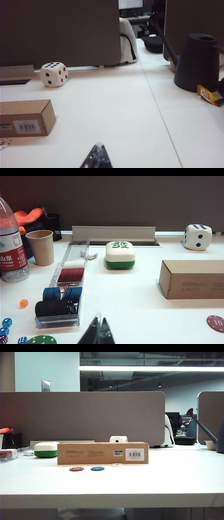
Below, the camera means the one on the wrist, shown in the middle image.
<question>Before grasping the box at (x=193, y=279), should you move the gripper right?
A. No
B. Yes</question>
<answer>B</answer>
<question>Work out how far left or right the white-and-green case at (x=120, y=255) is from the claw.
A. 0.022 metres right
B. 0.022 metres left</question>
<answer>A</answer>
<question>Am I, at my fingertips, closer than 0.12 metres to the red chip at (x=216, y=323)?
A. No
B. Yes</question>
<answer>A</answer>
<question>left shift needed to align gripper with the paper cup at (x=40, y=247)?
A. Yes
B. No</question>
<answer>A</answer>
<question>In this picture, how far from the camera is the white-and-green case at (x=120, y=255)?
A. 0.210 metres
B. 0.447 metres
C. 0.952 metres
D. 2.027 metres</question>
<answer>B</answer>
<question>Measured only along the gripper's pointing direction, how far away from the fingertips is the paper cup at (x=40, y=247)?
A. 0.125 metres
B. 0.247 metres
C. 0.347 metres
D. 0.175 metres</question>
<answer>C</answer>
